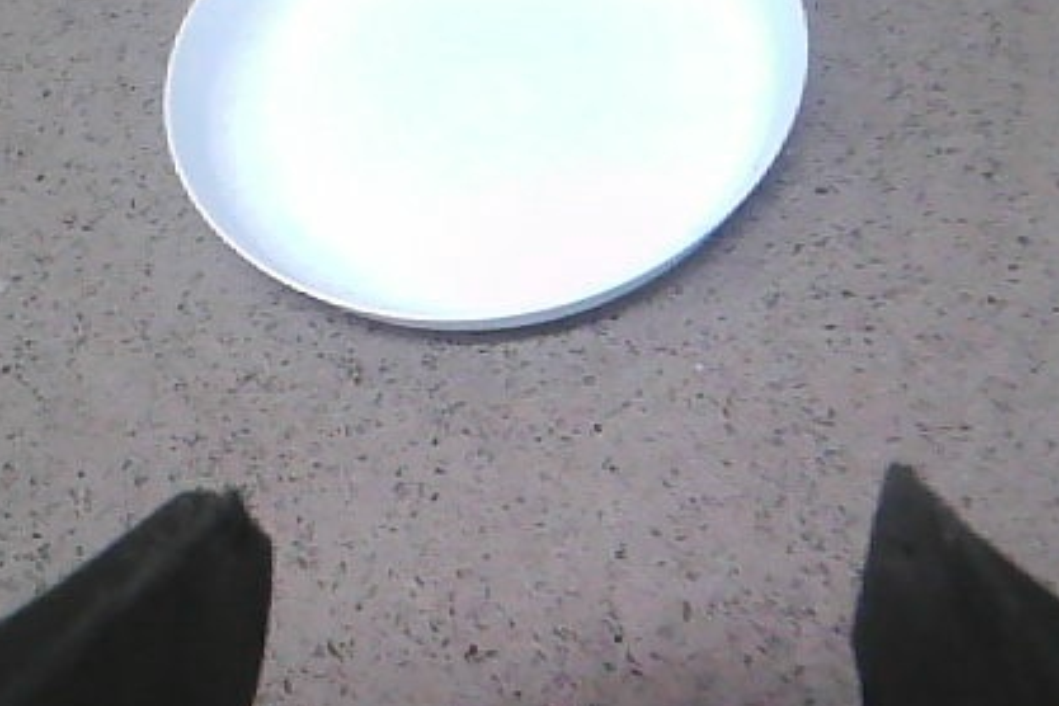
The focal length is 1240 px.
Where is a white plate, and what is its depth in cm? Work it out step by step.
Pixel: (478, 85)
Edges: (168, 81), (803, 81)
Size in the image = 803 - 168 = 635 px
Real size ~ 18.4 cm
Distance from the camera = focal length * real size / size in the image = 1240 * 18.4 / 635 = 35.9 cm
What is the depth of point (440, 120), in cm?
37.5
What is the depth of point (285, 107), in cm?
38.2
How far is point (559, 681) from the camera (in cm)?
28.0
